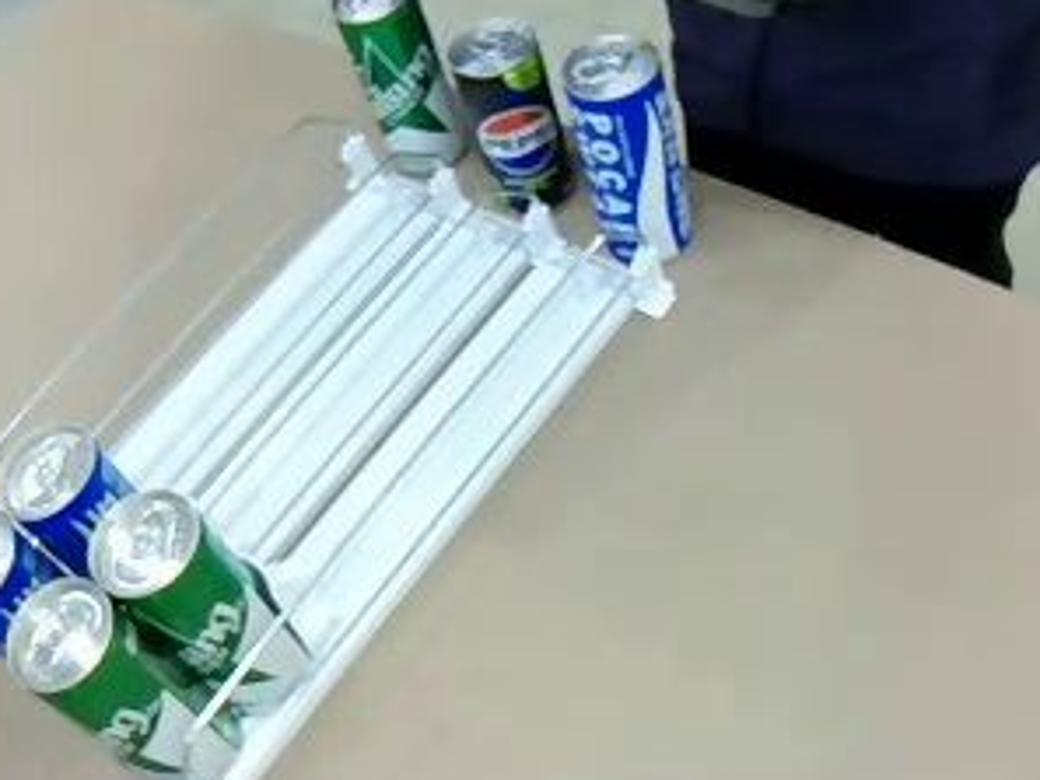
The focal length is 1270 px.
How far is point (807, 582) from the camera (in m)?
0.595
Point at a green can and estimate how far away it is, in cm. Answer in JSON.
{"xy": [376, 8], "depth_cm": 70.0}
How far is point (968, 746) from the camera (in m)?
0.536
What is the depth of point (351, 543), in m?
0.651
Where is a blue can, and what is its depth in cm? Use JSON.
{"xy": [618, 89], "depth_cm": 61.7}
